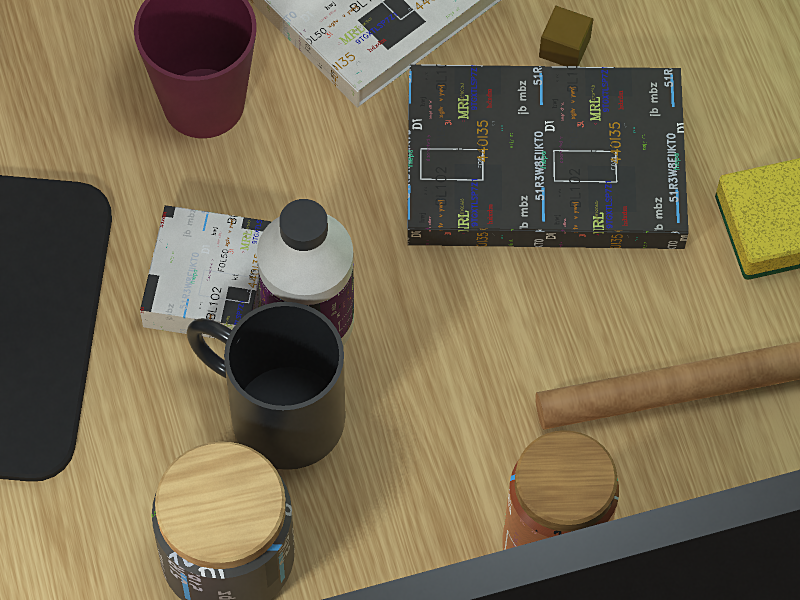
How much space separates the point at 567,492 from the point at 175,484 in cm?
23.9

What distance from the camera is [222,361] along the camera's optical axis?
5.374 feet

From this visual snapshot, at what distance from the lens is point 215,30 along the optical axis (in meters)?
1.728

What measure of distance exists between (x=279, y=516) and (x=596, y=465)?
0.194 metres

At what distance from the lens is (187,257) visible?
1.672 metres

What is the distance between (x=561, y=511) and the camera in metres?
1.496

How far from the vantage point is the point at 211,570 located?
4.989 ft

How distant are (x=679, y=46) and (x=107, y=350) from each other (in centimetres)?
46.2

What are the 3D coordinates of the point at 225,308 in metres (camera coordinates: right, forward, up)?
(-0.115, 1.656, -0.006)

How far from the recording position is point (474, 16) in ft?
5.874

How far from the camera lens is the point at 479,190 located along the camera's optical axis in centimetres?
170.1

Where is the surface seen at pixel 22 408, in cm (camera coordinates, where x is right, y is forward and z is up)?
(-24.7, 164.1, -7.1)

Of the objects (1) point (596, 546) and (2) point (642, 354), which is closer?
(1) point (596, 546)

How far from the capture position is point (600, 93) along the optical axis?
1736 millimetres

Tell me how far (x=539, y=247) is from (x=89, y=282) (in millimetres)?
306

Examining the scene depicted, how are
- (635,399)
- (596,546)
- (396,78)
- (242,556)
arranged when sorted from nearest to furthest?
(596,546), (242,556), (635,399), (396,78)

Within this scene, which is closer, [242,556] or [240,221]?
[242,556]

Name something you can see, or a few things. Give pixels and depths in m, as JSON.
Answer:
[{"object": "jar", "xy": [559, 488], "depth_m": 1.502}, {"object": "bottle", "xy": [308, 263], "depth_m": 1.570}]
